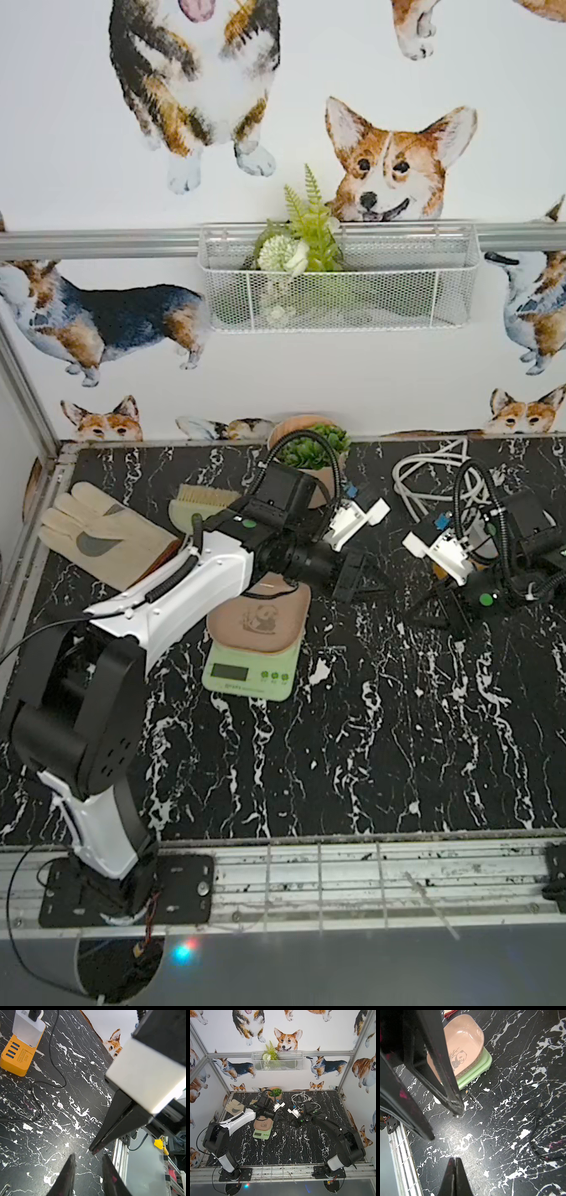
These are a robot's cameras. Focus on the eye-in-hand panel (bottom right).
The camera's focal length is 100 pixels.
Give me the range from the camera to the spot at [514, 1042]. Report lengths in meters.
I'd say 0.257 meters.
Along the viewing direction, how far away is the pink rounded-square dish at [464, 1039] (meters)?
It's 0.262 meters away.
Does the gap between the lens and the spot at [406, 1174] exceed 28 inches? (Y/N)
N
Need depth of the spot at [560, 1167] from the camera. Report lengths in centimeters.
The spot at [560, 1167] sits about 18.2 centimeters away.
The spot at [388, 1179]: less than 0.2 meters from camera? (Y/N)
N
